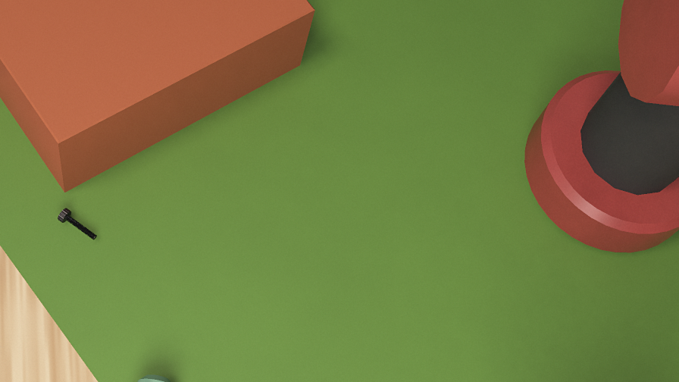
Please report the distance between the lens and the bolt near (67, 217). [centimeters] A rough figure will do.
54 centimetres, roughly.

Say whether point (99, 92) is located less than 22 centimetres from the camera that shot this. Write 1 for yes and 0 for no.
0

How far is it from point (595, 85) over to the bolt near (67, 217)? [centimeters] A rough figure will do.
It comes to 29 centimetres.

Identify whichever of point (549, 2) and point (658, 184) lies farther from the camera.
Point (549, 2) is the farther one.

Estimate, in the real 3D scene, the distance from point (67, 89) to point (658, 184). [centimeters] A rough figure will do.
Straight line: 30 centimetres.

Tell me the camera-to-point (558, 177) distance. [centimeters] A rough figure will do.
56 centimetres or so.

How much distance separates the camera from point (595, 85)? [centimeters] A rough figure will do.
Close to 59 centimetres.

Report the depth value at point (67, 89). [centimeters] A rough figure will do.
51 centimetres.

